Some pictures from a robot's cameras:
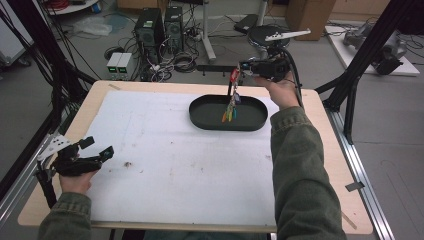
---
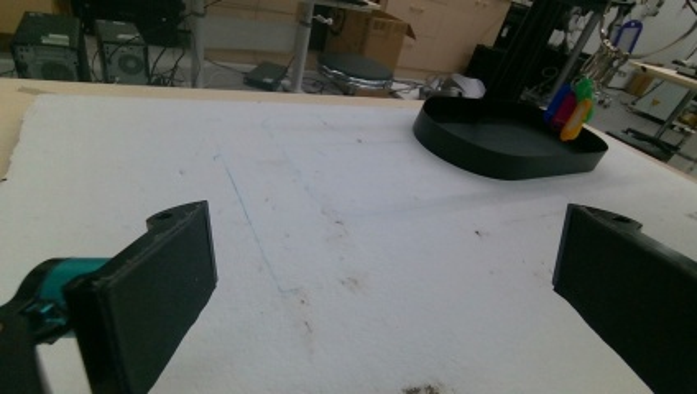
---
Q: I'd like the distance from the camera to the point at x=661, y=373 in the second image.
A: 66 millimeters
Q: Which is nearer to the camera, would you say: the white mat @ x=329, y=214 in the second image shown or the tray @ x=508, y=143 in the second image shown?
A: the white mat
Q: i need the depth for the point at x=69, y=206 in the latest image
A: 214 millimeters
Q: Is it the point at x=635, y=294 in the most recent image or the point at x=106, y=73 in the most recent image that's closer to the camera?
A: the point at x=635, y=294 in the most recent image
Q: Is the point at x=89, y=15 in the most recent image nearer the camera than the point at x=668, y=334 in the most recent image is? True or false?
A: false
